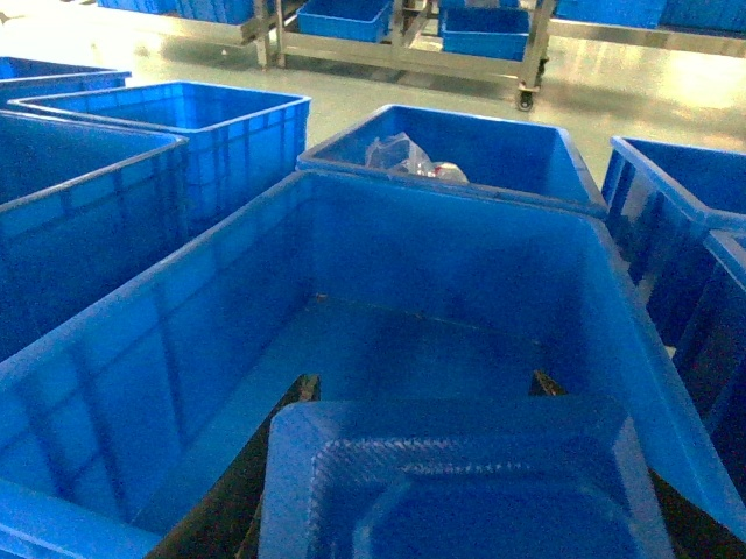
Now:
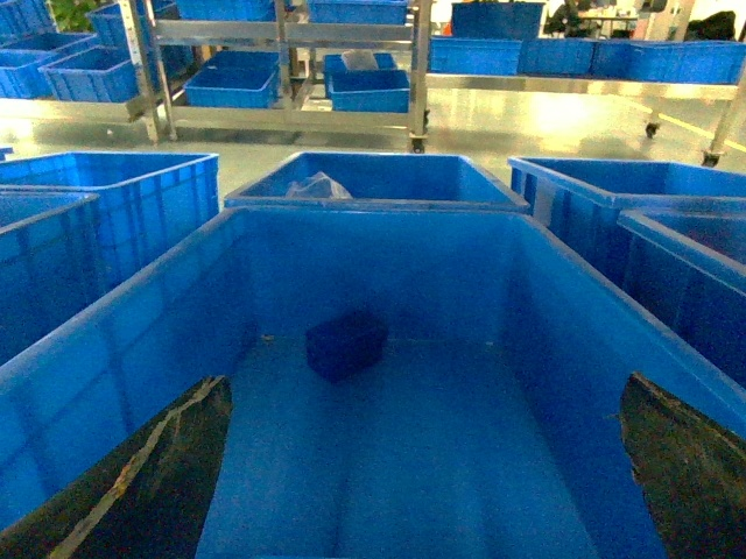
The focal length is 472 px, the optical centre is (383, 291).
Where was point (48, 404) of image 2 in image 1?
[99, 358]
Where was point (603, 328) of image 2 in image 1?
[629, 374]
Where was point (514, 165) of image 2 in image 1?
[616, 148]
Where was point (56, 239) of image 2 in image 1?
[146, 179]
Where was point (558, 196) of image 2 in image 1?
[652, 196]
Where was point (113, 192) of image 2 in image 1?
[203, 136]
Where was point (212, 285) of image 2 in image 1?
[269, 248]
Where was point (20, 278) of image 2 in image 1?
[112, 214]
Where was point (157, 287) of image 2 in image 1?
[212, 253]
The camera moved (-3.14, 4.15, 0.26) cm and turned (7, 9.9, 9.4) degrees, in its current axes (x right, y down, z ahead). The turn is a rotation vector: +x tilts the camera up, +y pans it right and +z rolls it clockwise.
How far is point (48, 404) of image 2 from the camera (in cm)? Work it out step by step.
Match in image 1: (99, 358)
Lens distortion: small
With the camera's turn undone = (99, 358) rotated by (-7, -9.9, -9.4) degrees = (-16, 493)
Disparity in y = 493 - 404 = 89 px
Pixels from centre = 493 - 291 = 202 px
Depth = (focal length * move down - pixels from centre * move ahead) / disparity = (472 * 4.15 - 202 * 0.26) / 89 = (1958.8 - 52.52) / 89 = 1906.28 / 89 = 21.4 cm
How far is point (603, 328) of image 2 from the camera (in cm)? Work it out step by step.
Match in image 1: (629, 374)
Lens distortion: small
With the camera's turn undone = (629, 374) rotated by (-7, -9.9, -9.4) degrees = (552, 393)
Disparity in y = 393 - 328 = 65 px
Pixels from centre = 393 - 291 = 102 px
Depth = (focal length * move down - pixels from centre * move ahead) / disparity = (472 * 4.15 - 102 * 0.26) / 65 = (1958.8 - 26.52) / 65 = 1932.28 / 65 = 29.7 cm
